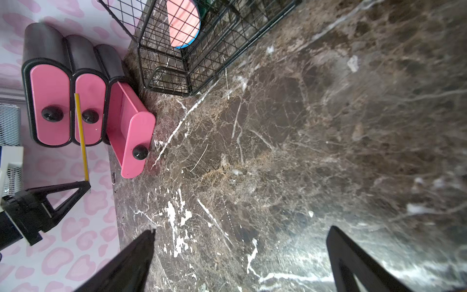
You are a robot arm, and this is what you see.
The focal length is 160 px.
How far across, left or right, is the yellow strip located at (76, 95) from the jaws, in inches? left: 13.2
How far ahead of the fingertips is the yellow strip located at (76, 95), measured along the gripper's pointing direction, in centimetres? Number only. 29.1
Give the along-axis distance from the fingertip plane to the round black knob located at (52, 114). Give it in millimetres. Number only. 256
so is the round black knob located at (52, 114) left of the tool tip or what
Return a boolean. true
